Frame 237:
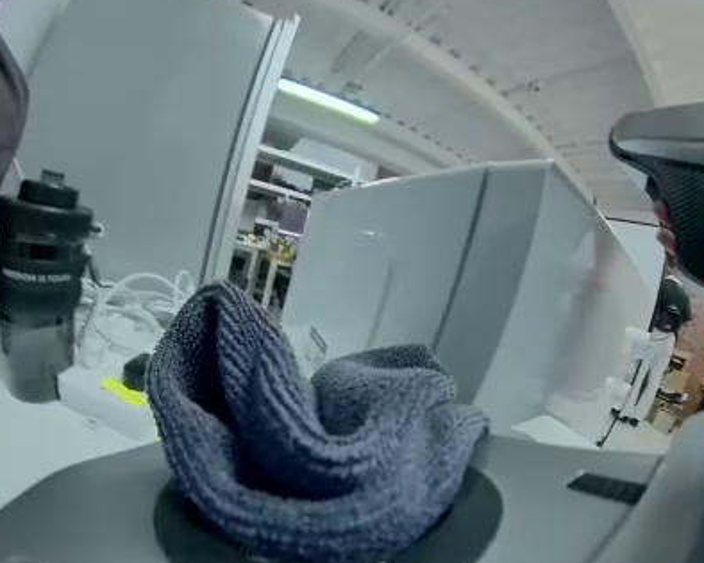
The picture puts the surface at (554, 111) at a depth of 2.29 m.
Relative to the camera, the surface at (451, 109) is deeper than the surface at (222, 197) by 2.39 m.
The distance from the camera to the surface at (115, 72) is 0.34 m.
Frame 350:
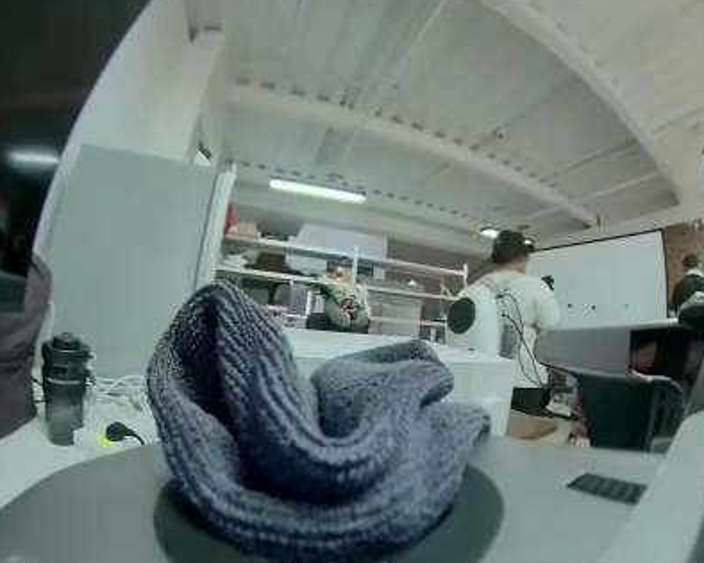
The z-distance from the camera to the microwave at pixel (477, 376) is 0.36 m.
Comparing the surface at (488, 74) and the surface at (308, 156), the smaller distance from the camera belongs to the surface at (488, 74).
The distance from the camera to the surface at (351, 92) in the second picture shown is 2.09 m.
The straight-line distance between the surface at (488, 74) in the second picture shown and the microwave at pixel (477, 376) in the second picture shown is 2.41 m.
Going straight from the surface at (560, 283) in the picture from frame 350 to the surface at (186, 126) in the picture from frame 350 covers 2.92 m.
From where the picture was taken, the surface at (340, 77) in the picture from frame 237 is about 2.74 m away.
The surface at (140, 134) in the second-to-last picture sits 0.42 m from the camera.
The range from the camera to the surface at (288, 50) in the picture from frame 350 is 1.62 m.
